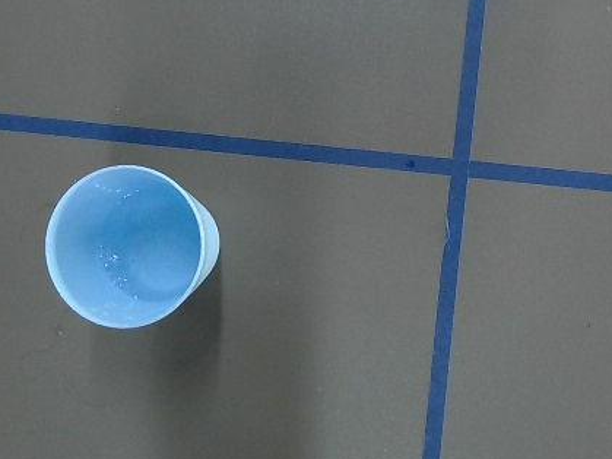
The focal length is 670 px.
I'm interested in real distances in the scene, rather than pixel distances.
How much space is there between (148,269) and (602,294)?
27.0 centimetres

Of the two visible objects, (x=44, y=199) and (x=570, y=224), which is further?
(x=44, y=199)

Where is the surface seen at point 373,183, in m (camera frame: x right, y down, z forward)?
(0.040, -0.028, 0.402)

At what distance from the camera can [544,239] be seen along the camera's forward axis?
0.395 meters

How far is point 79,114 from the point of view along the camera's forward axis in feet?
1.364

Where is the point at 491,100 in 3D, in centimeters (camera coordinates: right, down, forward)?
(11.1, -7.8, 39.6)

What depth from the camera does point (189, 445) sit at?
414 millimetres

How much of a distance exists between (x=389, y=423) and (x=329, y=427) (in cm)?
3.5

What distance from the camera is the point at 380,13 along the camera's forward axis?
1.311ft

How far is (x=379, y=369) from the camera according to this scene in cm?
40.4

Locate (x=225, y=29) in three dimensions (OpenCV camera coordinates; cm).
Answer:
(-4.9, -12.2, 40.7)

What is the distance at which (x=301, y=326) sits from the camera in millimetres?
407

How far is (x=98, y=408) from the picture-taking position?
0.418 m

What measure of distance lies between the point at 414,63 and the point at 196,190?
0.153 metres

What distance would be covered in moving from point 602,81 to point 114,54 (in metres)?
0.296

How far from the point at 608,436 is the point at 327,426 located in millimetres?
164

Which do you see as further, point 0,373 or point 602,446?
point 0,373

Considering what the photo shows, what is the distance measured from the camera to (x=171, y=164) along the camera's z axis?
1.353 feet

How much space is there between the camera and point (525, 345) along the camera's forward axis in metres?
0.397

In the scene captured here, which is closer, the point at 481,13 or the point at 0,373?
the point at 481,13

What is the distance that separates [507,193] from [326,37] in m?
0.144
